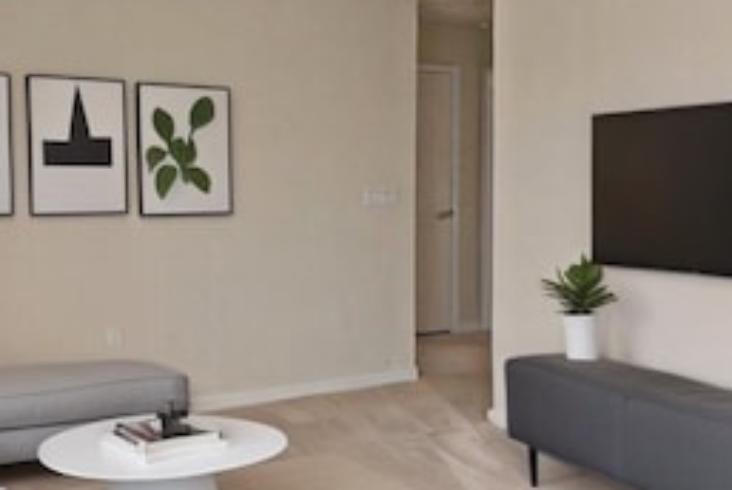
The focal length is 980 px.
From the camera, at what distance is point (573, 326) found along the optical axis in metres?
4.60

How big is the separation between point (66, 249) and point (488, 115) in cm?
429

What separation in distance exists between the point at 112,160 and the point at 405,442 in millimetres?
2213

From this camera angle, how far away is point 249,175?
5921 millimetres

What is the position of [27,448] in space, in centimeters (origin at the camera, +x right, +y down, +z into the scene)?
(-150, 89, 441)

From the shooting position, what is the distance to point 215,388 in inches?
232

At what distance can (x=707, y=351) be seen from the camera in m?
4.22

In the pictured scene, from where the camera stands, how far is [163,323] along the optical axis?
18.7 ft

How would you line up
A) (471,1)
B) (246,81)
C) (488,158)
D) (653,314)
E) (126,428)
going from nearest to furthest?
1. (126,428)
2. (653,314)
3. (246,81)
4. (471,1)
5. (488,158)

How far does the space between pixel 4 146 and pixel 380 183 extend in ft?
7.88

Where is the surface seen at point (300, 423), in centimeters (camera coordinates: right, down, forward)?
(-36, 98, 555)

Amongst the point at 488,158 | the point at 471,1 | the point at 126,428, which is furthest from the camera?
the point at 488,158

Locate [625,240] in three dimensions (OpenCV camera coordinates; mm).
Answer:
(1205, -29, 4579)

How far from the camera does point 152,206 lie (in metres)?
5.59

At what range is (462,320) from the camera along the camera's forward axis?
8.54 metres

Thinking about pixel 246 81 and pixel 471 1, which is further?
pixel 471 1

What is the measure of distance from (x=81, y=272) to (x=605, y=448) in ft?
9.65

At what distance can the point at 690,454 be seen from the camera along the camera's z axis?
366 cm

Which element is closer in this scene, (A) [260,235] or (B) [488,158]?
(A) [260,235]

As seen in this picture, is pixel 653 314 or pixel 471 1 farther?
pixel 471 1

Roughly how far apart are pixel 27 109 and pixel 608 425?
3328mm

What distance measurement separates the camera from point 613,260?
4.66 metres

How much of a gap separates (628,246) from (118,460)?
2.46 meters
